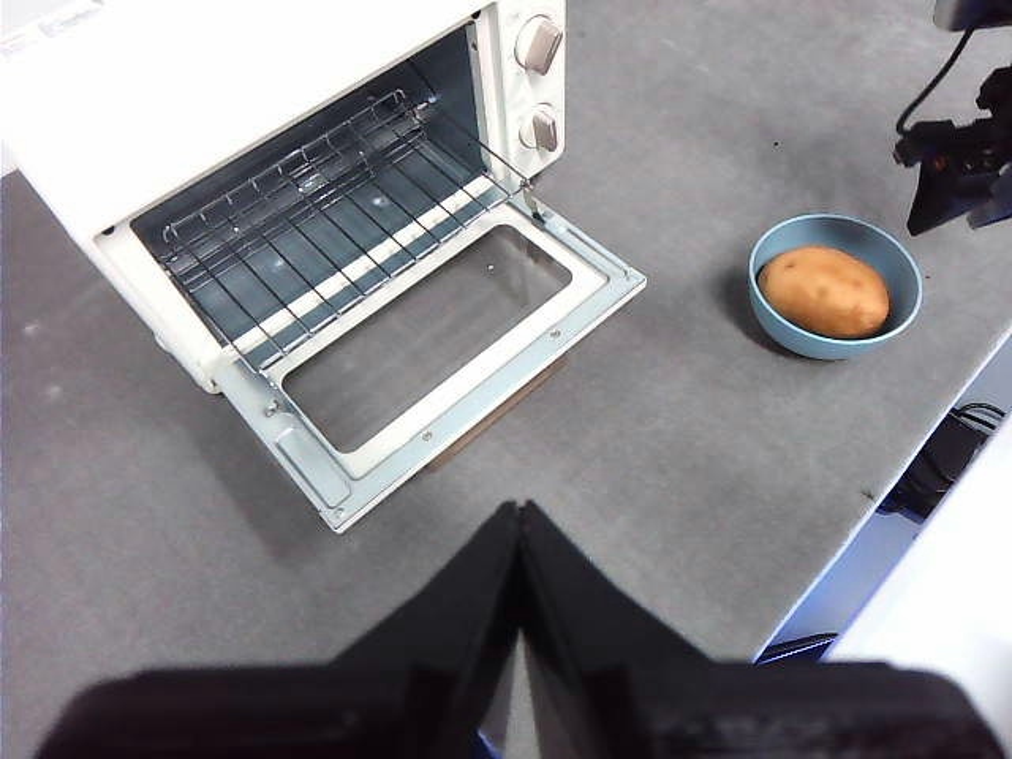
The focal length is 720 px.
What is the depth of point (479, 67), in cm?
51.3
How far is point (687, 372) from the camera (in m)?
0.560
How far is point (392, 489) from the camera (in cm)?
47.3
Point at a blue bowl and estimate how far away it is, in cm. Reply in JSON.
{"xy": [830, 230], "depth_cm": 56.4}
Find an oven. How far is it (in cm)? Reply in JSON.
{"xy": [296, 177], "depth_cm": 62.5}
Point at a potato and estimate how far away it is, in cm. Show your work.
Pixel: (816, 285)
Edges: (768, 262), (884, 320)
Span in the image = √((884 - 768)² + (320 - 262)²) = 130 px
True span ≈ 9.1 cm
Depth = focal length · true span / span in the image = 720 · 9.1 / 130 = 50.4 cm
